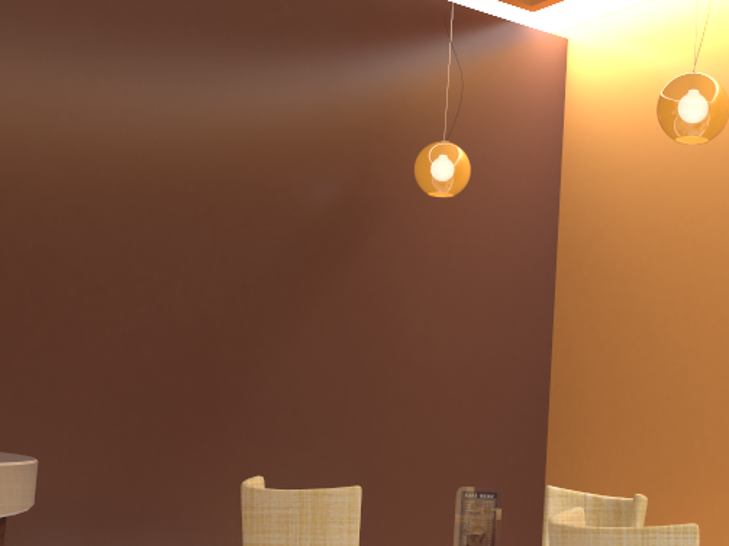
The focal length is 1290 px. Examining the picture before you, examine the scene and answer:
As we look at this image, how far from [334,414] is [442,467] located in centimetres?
80

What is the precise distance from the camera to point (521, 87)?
786 centimetres

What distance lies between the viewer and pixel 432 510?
23.8 ft

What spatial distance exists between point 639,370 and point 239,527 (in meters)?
2.39

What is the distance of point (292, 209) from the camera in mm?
6864

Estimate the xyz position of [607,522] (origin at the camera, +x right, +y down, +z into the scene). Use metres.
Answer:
(1.23, 1.26, 6.39)

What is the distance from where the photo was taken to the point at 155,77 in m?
6.38

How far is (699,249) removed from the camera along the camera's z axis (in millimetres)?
6887

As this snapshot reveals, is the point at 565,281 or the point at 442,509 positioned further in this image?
the point at 565,281

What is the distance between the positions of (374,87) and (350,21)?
0.39m

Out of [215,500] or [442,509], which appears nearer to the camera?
[215,500]

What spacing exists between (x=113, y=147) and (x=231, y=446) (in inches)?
62.8

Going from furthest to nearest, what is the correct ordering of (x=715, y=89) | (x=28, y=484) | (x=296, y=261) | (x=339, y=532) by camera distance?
(x=296, y=261), (x=715, y=89), (x=339, y=532), (x=28, y=484)

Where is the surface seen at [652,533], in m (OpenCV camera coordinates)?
(0.76, 0.69, 3.33)

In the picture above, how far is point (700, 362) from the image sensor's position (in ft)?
22.2

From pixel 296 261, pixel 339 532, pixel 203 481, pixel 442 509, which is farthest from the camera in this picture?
pixel 442 509

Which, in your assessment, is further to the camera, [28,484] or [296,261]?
[296,261]

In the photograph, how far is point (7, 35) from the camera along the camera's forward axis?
583 cm

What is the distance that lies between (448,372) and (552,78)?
201 centimetres

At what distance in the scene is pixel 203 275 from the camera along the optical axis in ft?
21.3

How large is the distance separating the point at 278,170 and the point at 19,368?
69.8 inches

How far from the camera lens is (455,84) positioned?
758 cm

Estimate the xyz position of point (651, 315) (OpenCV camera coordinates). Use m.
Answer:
(1.61, 0.24, 7.14)
